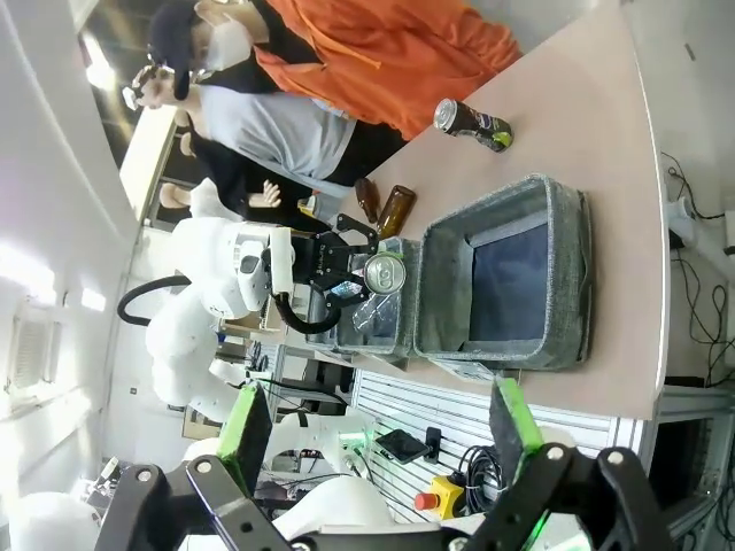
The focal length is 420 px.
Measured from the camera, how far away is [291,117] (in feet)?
4.345

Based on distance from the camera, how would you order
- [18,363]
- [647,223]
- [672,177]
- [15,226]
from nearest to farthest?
[647,223] → [672,177] → [15,226] → [18,363]

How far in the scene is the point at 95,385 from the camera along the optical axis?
14.170ft

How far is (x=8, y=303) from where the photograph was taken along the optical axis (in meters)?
1.987

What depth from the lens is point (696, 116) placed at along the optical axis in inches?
40.71

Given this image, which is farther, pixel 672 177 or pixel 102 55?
pixel 102 55

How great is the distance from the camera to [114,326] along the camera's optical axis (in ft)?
16.262

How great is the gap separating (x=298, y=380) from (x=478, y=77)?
2.376m

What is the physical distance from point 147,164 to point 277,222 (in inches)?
188.60

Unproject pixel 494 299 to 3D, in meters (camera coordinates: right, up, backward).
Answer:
(0.194, -0.025, -0.621)

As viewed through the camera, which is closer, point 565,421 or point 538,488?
point 538,488

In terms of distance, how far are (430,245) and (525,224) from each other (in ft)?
0.567

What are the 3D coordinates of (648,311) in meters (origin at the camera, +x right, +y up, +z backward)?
(0.301, -0.031, -0.377)

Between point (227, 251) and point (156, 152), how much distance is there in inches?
223.47

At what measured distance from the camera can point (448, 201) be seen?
2.680ft

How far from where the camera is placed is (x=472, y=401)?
0.829 metres

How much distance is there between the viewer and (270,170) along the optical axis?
145.0cm

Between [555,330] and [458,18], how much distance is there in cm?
69.6

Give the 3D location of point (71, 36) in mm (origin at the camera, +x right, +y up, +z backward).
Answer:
(-1929, 1605, -1852)

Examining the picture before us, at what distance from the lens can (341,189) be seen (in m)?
1.546

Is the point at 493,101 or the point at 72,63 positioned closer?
the point at 493,101

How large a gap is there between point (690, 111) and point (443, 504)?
1.464 meters

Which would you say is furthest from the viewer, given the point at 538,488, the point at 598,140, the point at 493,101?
the point at 493,101
